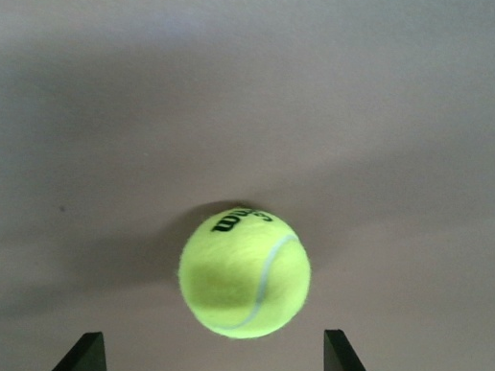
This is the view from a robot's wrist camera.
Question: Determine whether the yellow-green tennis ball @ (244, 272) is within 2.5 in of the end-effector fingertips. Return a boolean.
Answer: True

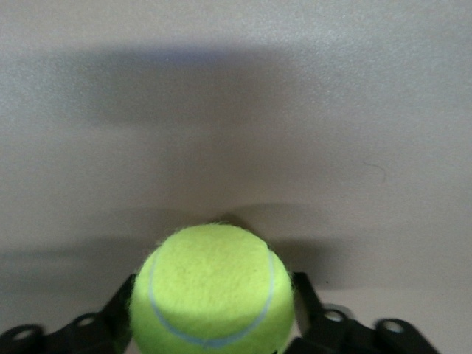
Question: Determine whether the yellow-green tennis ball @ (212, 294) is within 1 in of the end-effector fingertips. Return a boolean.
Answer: False

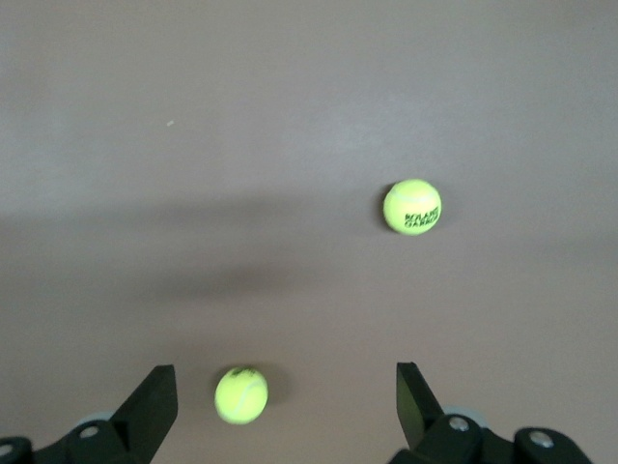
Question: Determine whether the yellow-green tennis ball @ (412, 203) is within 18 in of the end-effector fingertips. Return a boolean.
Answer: True

